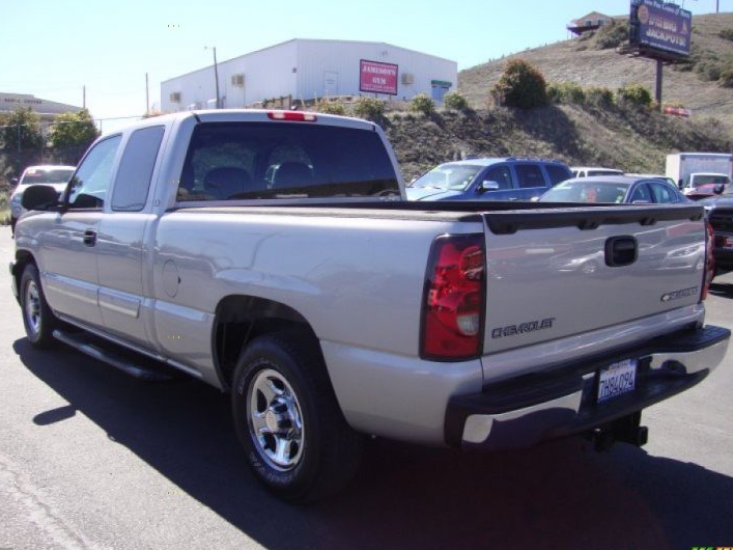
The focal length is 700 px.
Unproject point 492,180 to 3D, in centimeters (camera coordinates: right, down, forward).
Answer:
(262, -196, 1449)

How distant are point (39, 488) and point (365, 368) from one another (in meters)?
2.08

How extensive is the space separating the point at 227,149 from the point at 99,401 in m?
2.14

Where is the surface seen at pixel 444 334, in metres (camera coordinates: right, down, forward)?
(0.31, 0.24, 2.80)

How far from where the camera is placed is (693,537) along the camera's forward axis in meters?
3.27

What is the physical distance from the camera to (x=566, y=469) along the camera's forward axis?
13.3 ft

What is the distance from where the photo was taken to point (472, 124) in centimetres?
3379

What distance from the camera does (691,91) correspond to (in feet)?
230

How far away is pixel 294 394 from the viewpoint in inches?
135

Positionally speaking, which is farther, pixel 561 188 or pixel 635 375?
pixel 561 188

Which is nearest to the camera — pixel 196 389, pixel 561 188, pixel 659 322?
pixel 659 322

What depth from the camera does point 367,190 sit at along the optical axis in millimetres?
5318

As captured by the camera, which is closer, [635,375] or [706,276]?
[635,375]

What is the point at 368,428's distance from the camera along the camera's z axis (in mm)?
3142

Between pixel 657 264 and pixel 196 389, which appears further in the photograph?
pixel 196 389

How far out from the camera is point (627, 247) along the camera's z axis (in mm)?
3435

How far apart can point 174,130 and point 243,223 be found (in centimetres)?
124

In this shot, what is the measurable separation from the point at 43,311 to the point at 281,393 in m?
3.71

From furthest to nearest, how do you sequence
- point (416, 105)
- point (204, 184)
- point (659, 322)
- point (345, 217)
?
1. point (416, 105)
2. point (204, 184)
3. point (659, 322)
4. point (345, 217)

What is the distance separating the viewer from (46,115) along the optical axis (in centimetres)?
4276

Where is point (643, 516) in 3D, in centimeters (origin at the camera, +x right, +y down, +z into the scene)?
(139, 121, 349)

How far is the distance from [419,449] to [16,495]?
2.28m

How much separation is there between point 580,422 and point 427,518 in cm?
95
